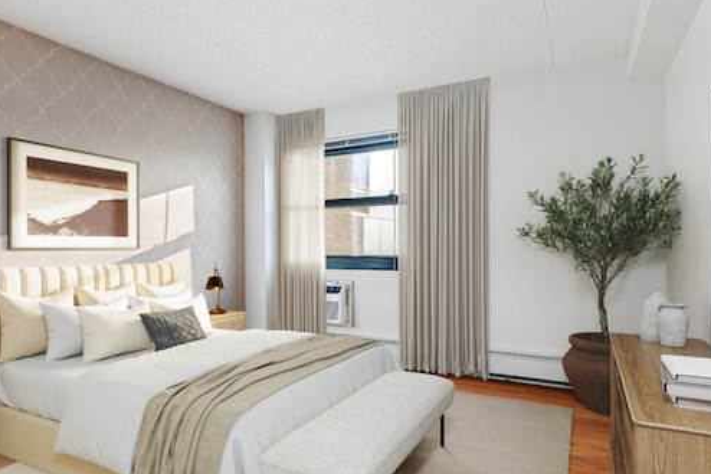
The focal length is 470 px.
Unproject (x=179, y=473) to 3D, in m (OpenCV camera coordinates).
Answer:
(-0.70, 0.94, 1.83)

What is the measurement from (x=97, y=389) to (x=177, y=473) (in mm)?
667

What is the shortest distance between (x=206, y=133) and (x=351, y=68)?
165 cm

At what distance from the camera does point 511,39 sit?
352 centimetres

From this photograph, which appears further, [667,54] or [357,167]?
[357,167]

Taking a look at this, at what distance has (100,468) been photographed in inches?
86.3

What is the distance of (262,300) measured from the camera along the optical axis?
200 inches

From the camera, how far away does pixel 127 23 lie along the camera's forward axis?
10.1 ft

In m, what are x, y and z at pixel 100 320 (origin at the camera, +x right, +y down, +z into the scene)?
(-1.56, 0.51, 2.81)

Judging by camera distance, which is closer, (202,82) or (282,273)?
(202,82)

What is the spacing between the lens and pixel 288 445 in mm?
1849

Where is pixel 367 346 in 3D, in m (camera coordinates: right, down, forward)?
(0.08, 0.73, 3.13)

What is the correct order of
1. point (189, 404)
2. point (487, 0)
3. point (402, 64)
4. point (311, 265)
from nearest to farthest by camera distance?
1. point (189, 404)
2. point (487, 0)
3. point (402, 64)
4. point (311, 265)

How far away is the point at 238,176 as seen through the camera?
16.8 feet

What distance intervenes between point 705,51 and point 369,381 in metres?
2.53

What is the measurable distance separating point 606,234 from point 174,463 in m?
3.06

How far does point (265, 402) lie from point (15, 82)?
2.77 m

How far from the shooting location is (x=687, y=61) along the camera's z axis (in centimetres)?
300

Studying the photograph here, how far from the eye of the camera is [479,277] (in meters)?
4.24

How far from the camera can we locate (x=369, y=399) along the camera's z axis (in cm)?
235

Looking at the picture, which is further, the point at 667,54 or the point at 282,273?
the point at 282,273

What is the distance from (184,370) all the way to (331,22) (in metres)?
2.34

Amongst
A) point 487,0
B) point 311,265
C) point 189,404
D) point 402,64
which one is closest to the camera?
point 189,404
